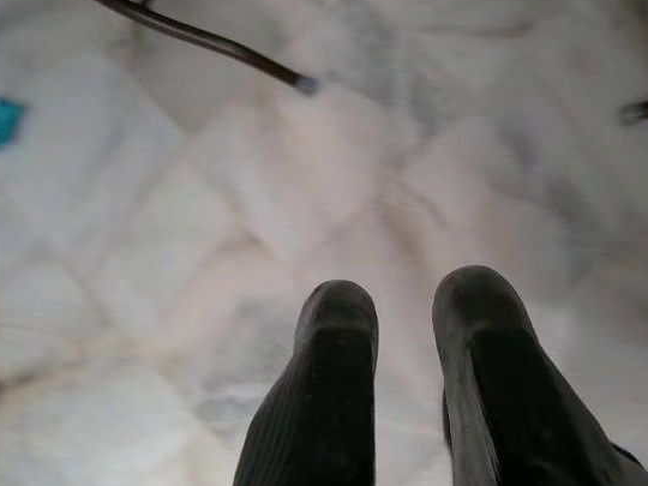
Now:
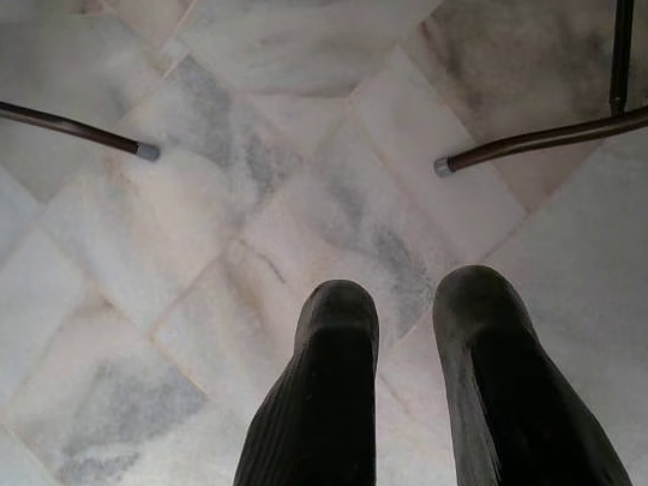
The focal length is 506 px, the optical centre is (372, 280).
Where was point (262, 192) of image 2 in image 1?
[424, 134]
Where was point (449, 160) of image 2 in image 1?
[636, 107]
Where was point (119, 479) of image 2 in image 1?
hidden
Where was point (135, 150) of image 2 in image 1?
[293, 81]
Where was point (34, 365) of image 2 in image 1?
[175, 298]
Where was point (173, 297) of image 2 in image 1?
[324, 236]
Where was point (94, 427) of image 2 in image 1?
[235, 365]
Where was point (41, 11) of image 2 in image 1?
out of view
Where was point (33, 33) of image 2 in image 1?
out of view
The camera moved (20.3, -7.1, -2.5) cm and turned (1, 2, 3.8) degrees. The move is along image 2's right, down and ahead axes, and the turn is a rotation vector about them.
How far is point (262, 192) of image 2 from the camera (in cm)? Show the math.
Match in image 1: (424, 134)
Lens distortion: small
Without the rotation = (424, 134) rotated by (-1, -2, -3.8) degrees = (397, 141)
Shift in x = 397 - 262 = 135 px
Pixels from centre = 397 - 372 = 25 px
Depth = (focal length * move right - pixels from centre * move ahead) / shift = (506 * 20.3 - 25 * (-2.5)) / 135 = (10271.8 - (-62.5)) / 135 = 10334.3 / 135 = 76.6 cm
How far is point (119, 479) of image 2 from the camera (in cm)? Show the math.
Match in image 1: hidden, so can't triangulate
Estimated depth ~ 76.2 cm
